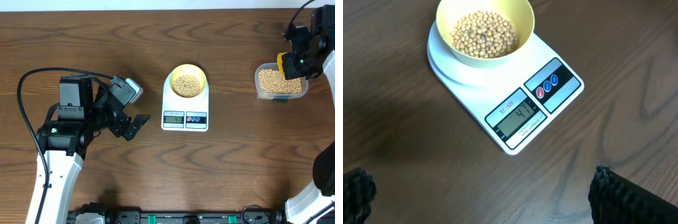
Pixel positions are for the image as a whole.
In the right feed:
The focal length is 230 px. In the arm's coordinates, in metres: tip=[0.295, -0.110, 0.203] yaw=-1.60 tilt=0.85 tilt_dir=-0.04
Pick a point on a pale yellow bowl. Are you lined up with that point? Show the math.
Pale yellow bowl: pixel (521, 11)
Where the gripper would land if it went straight down: (479, 192)
Gap right in the image ≈ 0.051 m
Gap up in the image ≈ 0.218 m
Image right, in the arm's axes = (cos(yaw), sin(yaw)) = (cos(-1.60), sin(-1.60)) = (-0.029, -1.000)
Image up, in the arm's axes = (-sin(yaw), cos(yaw)) = (1.000, -0.029)
Move = gap right × image right + gap up × image up = 0.051 × (-0.029, -1.000) + 0.218 × (1.000, -0.029) = (0.217, -0.057) m
Target = tip + move = (0.295, -0.110) + (0.217, -0.057) = (0.512, -0.167) m
Distance to move = √(0.217² + (-0.057)²) = 0.224 m
Lined up (within 0.02 m)? 0.224 ≥ 0.02, so no
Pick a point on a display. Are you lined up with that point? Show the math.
Display: pixel (521, 113)
Where the gripper would land if it went straight down: (479, 192)
Gap right in the image ≈ 0.053 m
Gap up in the image ≈ 0.098 m
Image right, in the arm's axes = (cos(yaw), sin(yaw)) = (cos(-1.60), sin(-1.60)) = (-0.029, -1.000)
Image up, in the arm's axes = (-sin(yaw), cos(yaw)) = (1.000, -0.029)
Move = gap right × image right + gap up × image up = 0.053 × (-0.029, -1.000) + 0.098 × (1.000, -0.029) = (0.096, -0.056) m
Target = tip + move = (0.295, -0.110) + (0.096, -0.056) = (0.391, -0.166) m
Distance to move = √(0.096² + (-0.056)²) = 0.111 m
Lined up (within 0.02 m)? 0.111 ≥ 0.02, so no
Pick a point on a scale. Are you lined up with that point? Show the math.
Scale: pixel (482, 91)
Where the gripper would land if it went straight down: (479, 192)
Gap right in the image ≈ 0.001 m
Gap up in the image ≈ 0.125 m
Image right, in the arm's axes = (cos(yaw), sin(yaw)) = (cos(-1.60), sin(-1.60)) = (-0.029, -1.000)
Image up, in the arm's axes = (-sin(yaw), cos(yaw)) = (1.000, -0.029)
Move = gap right × image right + gap up × image up = 0.001 × (-0.029, -1.000) + 0.125 × (1.000, -0.029) = (0.125, -0.005) m
Target = tip + move = (0.295, -0.110) + (0.125, -0.005) = (0.420, -0.115) m
Distance to move = √(0.125² + (-0.005)²) = 0.125 m
Lined up (within 0.02 m)? 0.125 ≥ 0.02, so no
